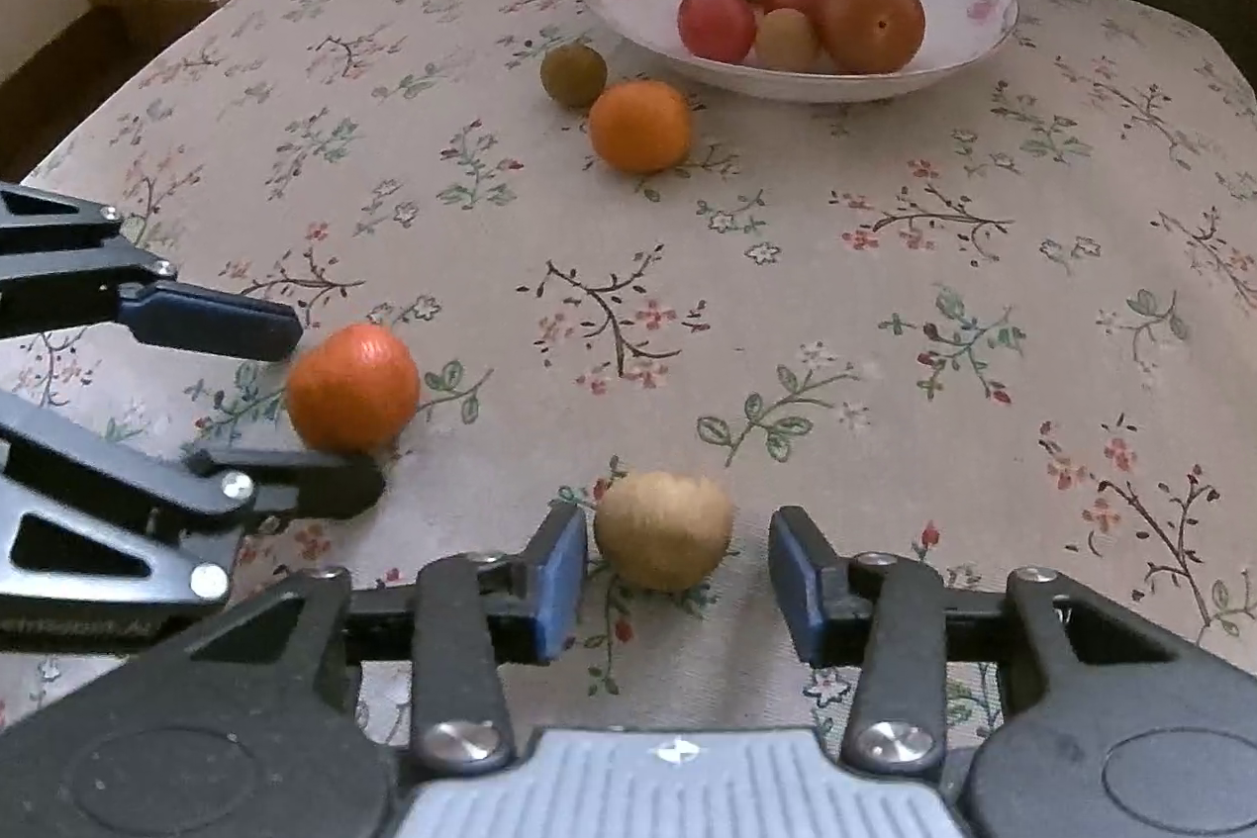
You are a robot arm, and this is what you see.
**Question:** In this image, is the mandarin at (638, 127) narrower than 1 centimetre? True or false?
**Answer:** False.

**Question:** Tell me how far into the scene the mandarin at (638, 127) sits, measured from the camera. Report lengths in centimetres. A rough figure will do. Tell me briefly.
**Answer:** Somewhere near 23 centimetres.

